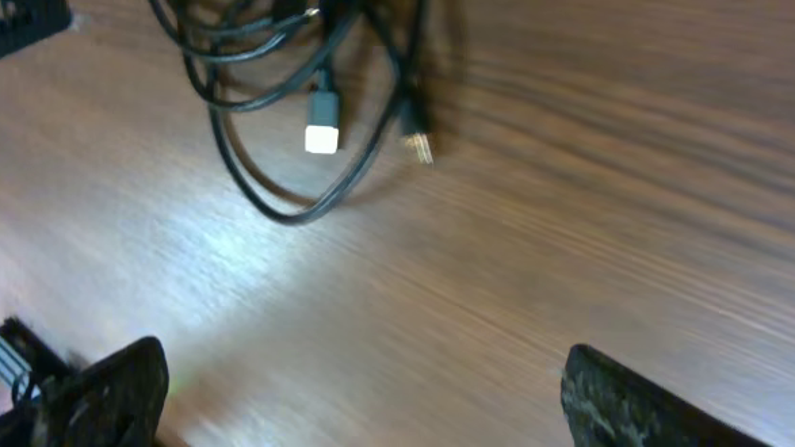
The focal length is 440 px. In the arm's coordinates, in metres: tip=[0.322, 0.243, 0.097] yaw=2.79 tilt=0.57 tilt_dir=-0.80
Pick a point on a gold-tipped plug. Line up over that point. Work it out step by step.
Gold-tipped plug: at (416, 141)
Spot straight below the gripper: (496, 245)
Offset right in the picture ≈ -0.035 m
Offset up in the picture ≈ 0.043 m
Picture right, in the arm's axes = (cos(yaw), sin(yaw)) = (cos(2.79), sin(2.79)) = (-0.939, 0.344)
Picture up, in the arm's axes = (-sin(yaw), cos(yaw)) = (-0.344, -0.939)
Move = offset right × picture right + offset up × picture up = -0.035 × (-0.939, 0.344) + 0.043 × (-0.344, -0.939) = (0.018, -0.052) m
Target = tip + move = (0.322, 0.243) + (0.018, -0.052) = (0.340, 0.191) m
Length of the move = √(0.018² + (-0.052)²) = 0.055 m
Lined up before the move (within 0.02 m)? 0.055 ≥ 0.02, so no
